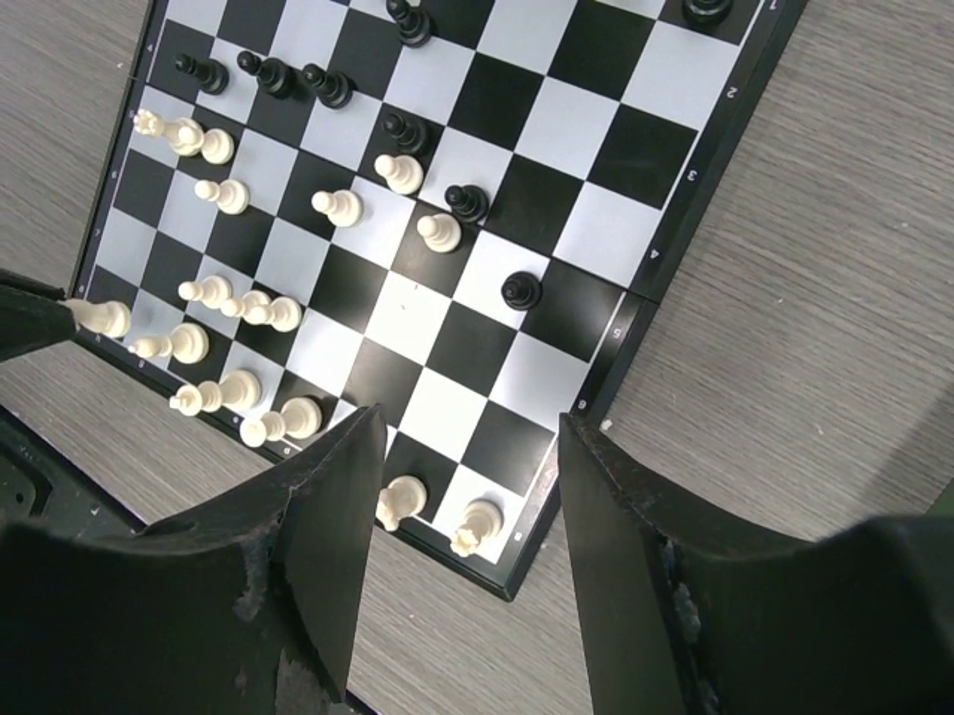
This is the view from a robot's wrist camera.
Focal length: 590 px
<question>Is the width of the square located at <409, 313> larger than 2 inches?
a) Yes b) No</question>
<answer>b)</answer>
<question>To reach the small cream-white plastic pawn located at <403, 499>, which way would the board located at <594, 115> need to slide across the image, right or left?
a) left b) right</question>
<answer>a)</answer>
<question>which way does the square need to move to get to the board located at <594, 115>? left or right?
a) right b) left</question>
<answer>a)</answer>
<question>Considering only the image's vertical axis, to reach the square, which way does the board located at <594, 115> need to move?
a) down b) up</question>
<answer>a)</answer>
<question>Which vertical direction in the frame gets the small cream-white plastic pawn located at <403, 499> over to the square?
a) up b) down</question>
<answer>a)</answer>
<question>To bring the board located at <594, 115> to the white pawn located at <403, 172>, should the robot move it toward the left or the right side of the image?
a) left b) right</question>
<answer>a)</answer>
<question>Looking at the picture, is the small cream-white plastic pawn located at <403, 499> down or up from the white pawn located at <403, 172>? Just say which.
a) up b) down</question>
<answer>b)</answer>
